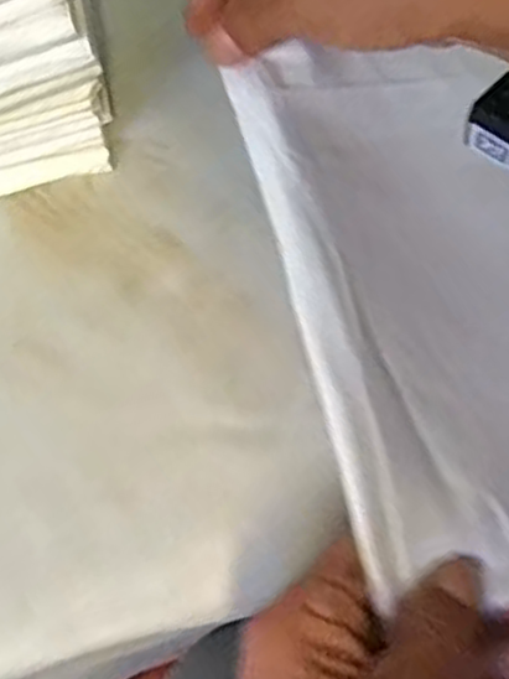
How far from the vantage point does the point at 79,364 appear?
15.21 inches

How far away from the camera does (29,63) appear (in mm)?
337

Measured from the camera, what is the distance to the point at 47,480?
14.59 inches

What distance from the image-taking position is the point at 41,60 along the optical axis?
1.102ft

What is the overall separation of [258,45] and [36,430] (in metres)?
0.193

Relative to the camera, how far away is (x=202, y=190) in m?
0.418

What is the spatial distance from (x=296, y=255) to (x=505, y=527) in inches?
5.12

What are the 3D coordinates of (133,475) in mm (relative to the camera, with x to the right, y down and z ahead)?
(-50, 55, 372)

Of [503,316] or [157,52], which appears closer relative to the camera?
[503,316]

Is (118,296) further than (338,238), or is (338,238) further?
(118,296)

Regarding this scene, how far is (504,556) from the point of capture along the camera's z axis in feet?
1.079

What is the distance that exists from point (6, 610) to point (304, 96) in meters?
0.245

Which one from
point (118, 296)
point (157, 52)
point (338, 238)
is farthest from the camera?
point (157, 52)

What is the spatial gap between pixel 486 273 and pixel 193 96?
0.177 m

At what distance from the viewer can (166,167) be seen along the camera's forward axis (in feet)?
1.396

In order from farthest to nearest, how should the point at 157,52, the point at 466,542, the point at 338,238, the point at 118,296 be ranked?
the point at 157,52, the point at 118,296, the point at 338,238, the point at 466,542

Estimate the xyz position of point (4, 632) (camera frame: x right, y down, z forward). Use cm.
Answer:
(-9.4, 10.8, 34.9)

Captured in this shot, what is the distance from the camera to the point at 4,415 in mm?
380

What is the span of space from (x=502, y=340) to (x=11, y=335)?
0.703ft

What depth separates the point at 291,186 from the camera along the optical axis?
36.5 cm

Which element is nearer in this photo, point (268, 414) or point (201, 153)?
point (268, 414)

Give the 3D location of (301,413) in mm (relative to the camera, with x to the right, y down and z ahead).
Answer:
(20, 30, 376)

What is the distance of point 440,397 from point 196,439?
0.339 feet
